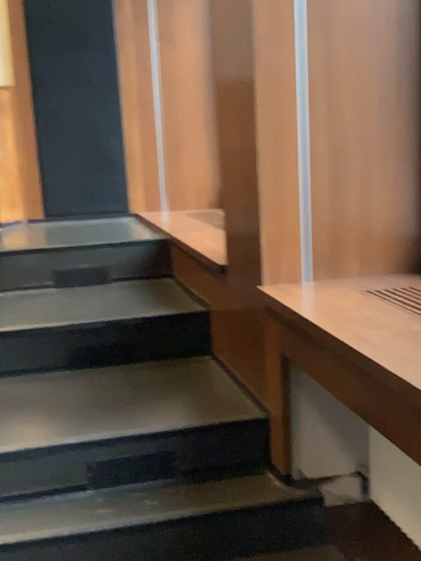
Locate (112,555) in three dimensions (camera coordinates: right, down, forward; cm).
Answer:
(-31, 86, 283)

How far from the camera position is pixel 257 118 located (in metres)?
3.14

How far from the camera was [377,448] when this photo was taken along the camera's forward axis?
127 inches

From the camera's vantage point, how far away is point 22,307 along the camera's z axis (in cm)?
426

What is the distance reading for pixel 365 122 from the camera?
3096mm

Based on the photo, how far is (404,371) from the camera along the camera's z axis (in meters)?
2.05

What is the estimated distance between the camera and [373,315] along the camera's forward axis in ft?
8.46

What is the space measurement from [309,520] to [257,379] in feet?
2.06

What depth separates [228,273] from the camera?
3957mm

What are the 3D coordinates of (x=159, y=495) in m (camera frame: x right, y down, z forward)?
(-0.17, 0.72, 3.05)

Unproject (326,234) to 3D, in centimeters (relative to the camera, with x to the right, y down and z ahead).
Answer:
(40, -16, 315)

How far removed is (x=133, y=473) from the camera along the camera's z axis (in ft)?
10.3

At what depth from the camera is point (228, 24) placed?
3.62 m
